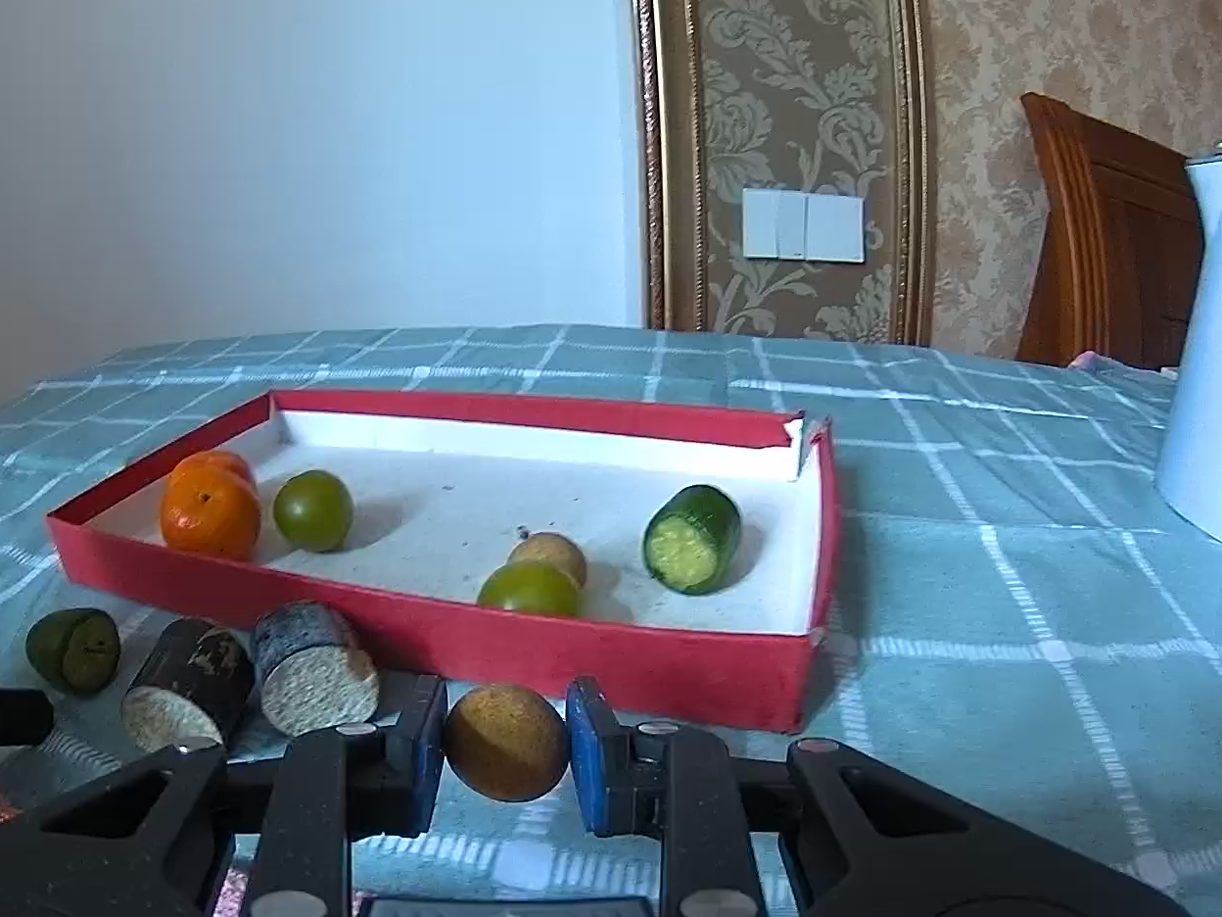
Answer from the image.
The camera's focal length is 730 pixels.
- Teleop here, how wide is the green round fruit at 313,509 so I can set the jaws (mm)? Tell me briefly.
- Measured across, the green round fruit at 313,509 comes to 34 mm.
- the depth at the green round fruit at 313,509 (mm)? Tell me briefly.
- The green round fruit at 313,509 lies at roughly 293 mm from the camera.
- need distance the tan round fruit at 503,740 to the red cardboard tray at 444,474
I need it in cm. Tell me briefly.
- Straight-line distance, the tan round fruit at 503,740 to the red cardboard tray at 444,474: 25.9 cm.
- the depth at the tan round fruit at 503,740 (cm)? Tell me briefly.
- The z-distance from the camera to the tan round fruit at 503,740 is 12.4 cm.
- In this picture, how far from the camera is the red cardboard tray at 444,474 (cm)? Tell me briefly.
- The z-distance from the camera to the red cardboard tray at 444,474 is 37.3 cm.
